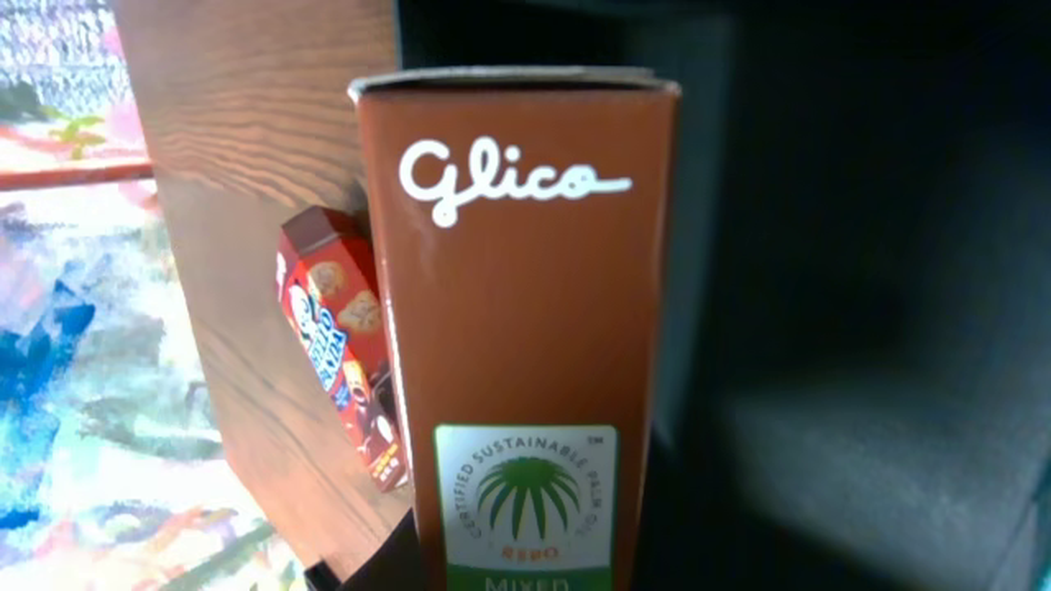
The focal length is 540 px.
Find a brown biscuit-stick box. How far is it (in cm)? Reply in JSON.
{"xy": [325, 265], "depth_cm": 27.4}
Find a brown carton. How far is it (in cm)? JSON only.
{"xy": [519, 153], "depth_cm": 5.0}
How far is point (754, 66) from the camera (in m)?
0.13
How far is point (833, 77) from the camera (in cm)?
12.0
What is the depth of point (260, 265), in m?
0.45
